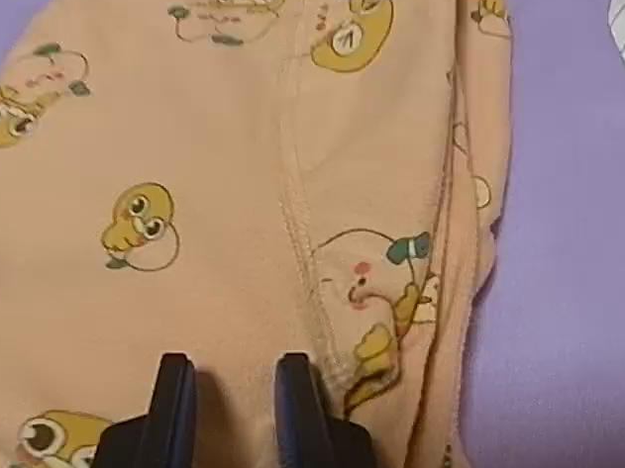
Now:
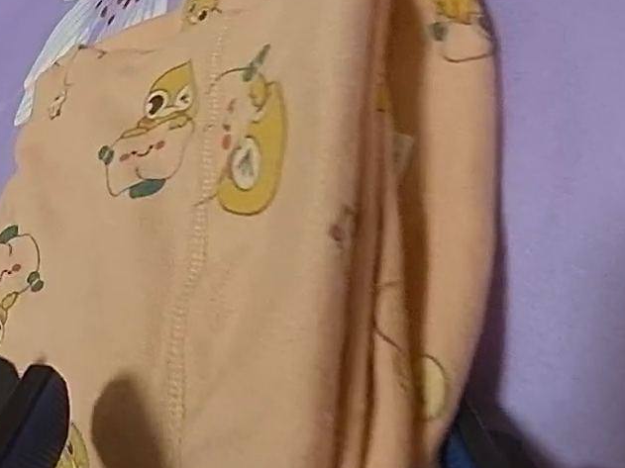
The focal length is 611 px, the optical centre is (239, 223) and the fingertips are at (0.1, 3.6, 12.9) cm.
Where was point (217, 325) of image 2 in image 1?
[329, 123]
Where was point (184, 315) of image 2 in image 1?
[283, 119]
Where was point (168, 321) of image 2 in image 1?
[264, 120]
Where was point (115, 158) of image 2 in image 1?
[191, 16]
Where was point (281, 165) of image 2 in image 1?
[382, 46]
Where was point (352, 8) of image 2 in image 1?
out of view
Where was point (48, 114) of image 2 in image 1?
out of view
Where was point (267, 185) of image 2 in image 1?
[366, 55]
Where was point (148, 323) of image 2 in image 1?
[238, 119]
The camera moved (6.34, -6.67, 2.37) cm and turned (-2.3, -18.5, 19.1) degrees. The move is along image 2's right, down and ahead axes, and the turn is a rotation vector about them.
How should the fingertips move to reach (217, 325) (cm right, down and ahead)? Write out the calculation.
In image 1: (329, 123)
Lens distortion: small
With the camera's turn undone = (329, 123) rotated by (2.3, 18.5, -19.1) degrees = (498, 25)
Disparity in y = 25 - 325 = -300 px
Pixels from centre = 25 - 223 = -198 px
Depth = (focal length × move down - pixels from centre × move ahead) / disparity = (611 × (-6.67) - (-198) × 2.37) / (-300) = (-4075.37 - (-469.26)) / (-300) = -3606.11 / (-300) = 12.0 cm
Right of the camera = (x - centre x) × depth / focal length = (217 - 239) × 12.0 / 611 = -0.4 cm
Down from the camera = (y - centre y) × depth / focal length = (325 - 223) × 12.0 / 611 = 2.0 cm
From the fingertips = (right, down, depth) - fingertips = (-0.4, 2.0, 12.0) - (0.1, 3.6, 12.9) = (-0.5, -1.6, -0.9) cm
Between the fingers? maybe
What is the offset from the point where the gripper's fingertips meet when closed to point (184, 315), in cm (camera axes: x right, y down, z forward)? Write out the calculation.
In image 1: (283, 119)
Lens distortion: small
With the camera's turn undone = (283, 119) rotated by (2.3, 18.5, -19.1) degrees = (445, 42)
Disparity in y = 42 - 315 = -273 px
Pixels from centre = 42 - 223 = -181 px
Depth = (focal length × move down - pixels from centre × move ahead) / disparity = (611 × (-6.67) - (-181) × 2.37) / (-273) = (-4075.37 - (-428.97)) / (-273) = -3646.4 / (-273) = 13.4 cm
Right of the camera = (x - centre x) × depth / focal length = (184 - 239) × 13.4 / 611 = -1.2 cm
Down from the camera = (y - centre y) × depth / focal length = (315 - 223) × 13.4 / 611 = 2.0 cm
From the fingertips = (right, down, depth) - fingertips = (-1.2, 2.0, 13.4) - (0.1, 3.6, 12.9) = (-1.3, -1.6, 0.5) cm
Between the fingers? maybe
